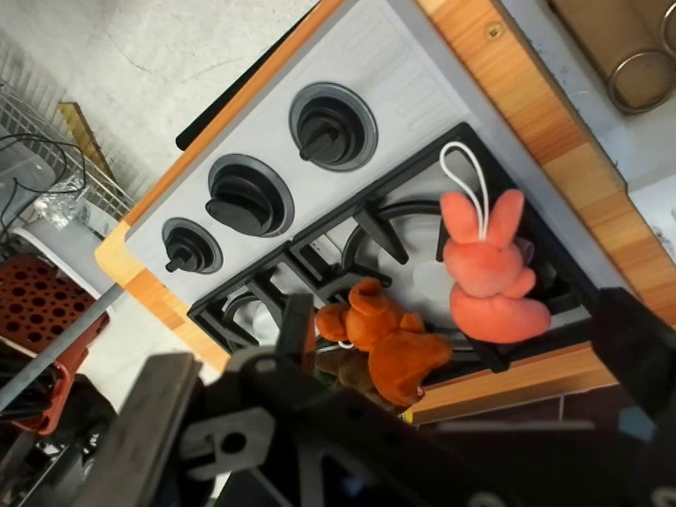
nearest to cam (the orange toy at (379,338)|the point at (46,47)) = the orange toy at (379,338)
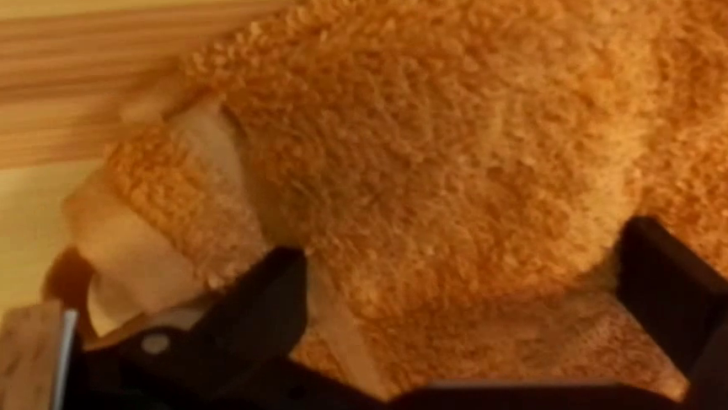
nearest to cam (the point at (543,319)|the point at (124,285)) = the point at (124,285)
